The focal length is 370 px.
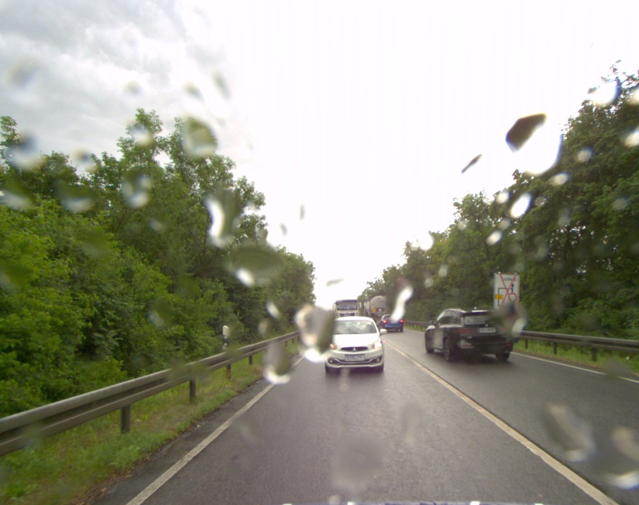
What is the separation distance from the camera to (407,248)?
50117mm

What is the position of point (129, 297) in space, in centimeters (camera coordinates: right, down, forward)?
(-521, 131, 1063)

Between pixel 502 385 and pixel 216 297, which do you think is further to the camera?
pixel 216 297

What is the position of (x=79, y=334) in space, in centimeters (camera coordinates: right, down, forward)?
(-413, 147, 660)

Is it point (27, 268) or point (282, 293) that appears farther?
point (282, 293)

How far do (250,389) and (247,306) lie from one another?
15.5 metres

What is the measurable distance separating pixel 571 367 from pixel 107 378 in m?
11.2

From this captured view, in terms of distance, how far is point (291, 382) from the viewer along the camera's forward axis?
903cm

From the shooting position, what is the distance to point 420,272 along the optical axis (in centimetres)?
4613

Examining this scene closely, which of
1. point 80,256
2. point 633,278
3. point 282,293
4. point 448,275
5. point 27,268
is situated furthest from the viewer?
point 282,293

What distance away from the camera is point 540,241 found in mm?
15477

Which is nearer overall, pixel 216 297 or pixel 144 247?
pixel 144 247

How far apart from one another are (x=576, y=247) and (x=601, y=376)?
14.2 m

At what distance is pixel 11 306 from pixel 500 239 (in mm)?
27383

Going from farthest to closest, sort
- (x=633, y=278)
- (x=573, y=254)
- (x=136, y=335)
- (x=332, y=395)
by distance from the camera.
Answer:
(x=573, y=254)
(x=633, y=278)
(x=136, y=335)
(x=332, y=395)

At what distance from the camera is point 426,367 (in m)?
10.5

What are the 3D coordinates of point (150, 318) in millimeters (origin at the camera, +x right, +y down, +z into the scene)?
(-4954, 2021, 11177)

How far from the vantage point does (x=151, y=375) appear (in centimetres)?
997

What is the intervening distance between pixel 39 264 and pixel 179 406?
3192 mm

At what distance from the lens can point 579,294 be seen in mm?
15273

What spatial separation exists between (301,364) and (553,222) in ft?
41.1

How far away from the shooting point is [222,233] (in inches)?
850

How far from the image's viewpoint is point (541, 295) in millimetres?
19850
